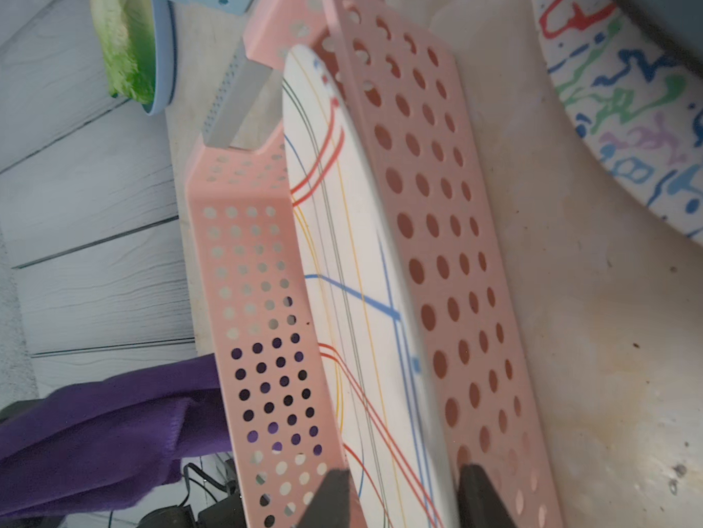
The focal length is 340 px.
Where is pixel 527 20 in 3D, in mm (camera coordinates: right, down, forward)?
(72, -92, 135)

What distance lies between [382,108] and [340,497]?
10.6 centimetres

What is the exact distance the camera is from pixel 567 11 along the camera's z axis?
12.0 centimetres

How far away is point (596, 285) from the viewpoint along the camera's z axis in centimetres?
12.1

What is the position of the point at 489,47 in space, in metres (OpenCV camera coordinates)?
(0.062, -0.090, 0.150)

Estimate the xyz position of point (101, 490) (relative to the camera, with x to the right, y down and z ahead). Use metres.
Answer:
(-0.157, 0.135, 0.240)

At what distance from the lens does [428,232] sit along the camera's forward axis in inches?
4.65

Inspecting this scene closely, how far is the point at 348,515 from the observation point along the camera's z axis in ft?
0.237

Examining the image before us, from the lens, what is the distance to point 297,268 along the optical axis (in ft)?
0.969

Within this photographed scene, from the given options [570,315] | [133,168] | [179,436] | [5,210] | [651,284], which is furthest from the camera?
[133,168]

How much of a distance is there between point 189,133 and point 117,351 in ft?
1.251

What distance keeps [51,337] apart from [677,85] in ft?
2.586

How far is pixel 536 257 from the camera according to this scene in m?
0.139

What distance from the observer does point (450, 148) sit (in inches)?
5.58

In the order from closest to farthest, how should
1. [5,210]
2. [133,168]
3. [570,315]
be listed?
[570,315] → [5,210] → [133,168]

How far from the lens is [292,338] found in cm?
28.9

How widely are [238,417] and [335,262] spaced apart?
181mm

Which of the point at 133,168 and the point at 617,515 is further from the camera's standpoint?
the point at 133,168

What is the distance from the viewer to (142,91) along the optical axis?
1.895ft

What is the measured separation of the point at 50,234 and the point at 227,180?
50.3cm

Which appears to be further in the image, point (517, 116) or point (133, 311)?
point (133, 311)

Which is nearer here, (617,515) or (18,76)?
(617,515)

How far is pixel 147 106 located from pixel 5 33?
7.18 inches
